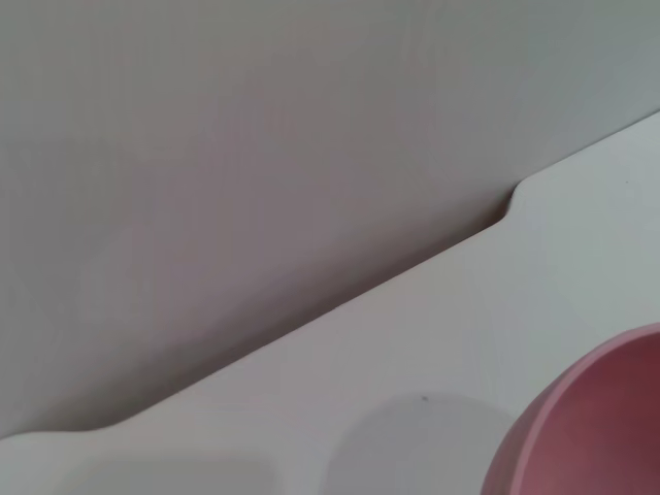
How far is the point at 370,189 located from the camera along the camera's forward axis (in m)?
0.381

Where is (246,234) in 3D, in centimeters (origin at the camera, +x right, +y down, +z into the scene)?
(-4.1, -0.8, 33.8)

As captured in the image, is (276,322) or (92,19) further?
(276,322)

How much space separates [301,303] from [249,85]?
18.6 cm

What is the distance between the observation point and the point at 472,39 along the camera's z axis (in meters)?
0.343

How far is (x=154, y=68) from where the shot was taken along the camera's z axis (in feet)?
0.782

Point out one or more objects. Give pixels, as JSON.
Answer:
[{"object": "pink bowl", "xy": [593, 434]}]

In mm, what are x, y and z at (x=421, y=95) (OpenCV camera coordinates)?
(54, -86, 349)

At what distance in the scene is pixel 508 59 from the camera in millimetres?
377

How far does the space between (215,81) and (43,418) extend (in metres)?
0.206

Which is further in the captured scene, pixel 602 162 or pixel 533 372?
pixel 602 162

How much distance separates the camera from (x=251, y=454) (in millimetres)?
328

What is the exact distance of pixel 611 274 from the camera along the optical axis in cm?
43.9

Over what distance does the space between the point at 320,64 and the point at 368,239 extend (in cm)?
15.7

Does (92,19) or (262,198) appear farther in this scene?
(262,198)

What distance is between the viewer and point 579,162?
0.526 m

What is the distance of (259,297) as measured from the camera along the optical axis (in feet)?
1.268

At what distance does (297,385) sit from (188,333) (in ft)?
0.231
